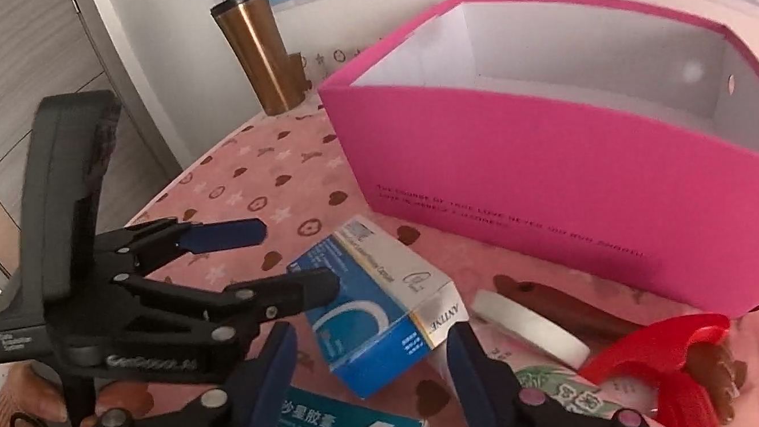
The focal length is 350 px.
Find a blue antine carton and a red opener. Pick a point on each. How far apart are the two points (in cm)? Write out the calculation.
Blue antine carton: at (397, 307), depth: about 13.7 cm
Red opener: at (651, 353), depth: about 10.3 cm
Offset in the image plane: about 10.5 cm
Depth offset = 13.7 - 10.3 = 3.4 cm
Total distance = sqrt(offset in the image plane^2 + depth offset^2) = sqrt(10.5^2 + 3.4^2) = 11.0 cm
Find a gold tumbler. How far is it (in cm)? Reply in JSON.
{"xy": [245, 17], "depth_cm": 37.7}
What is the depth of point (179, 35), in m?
0.750
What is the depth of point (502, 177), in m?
0.167
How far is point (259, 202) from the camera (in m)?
0.323
